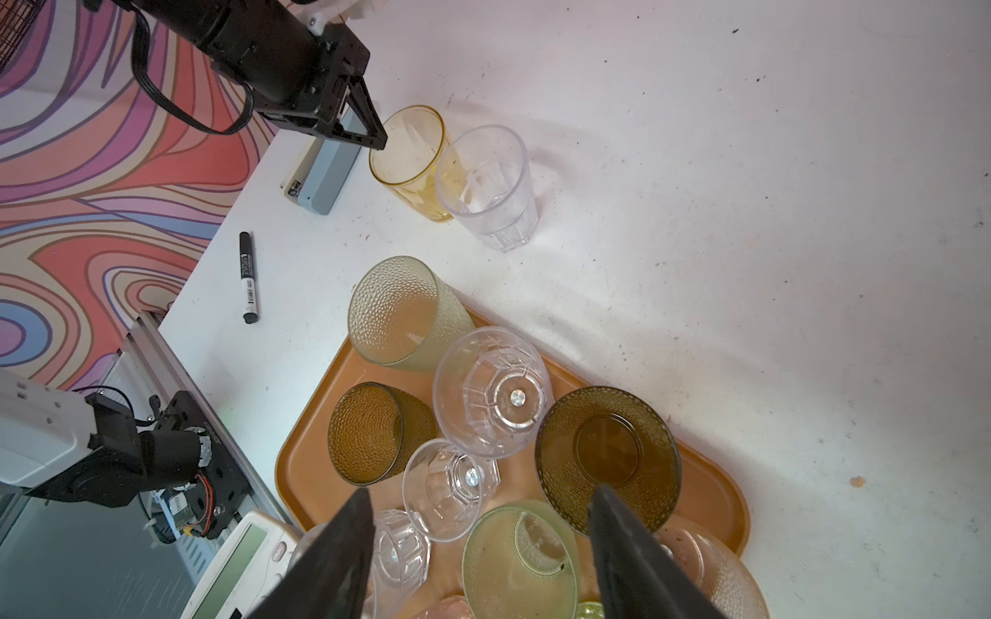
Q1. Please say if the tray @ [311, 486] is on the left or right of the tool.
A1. left

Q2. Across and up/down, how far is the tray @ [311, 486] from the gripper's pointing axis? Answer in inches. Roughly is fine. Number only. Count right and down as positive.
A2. (-7, 10)

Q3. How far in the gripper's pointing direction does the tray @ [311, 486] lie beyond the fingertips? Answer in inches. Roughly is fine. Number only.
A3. 8

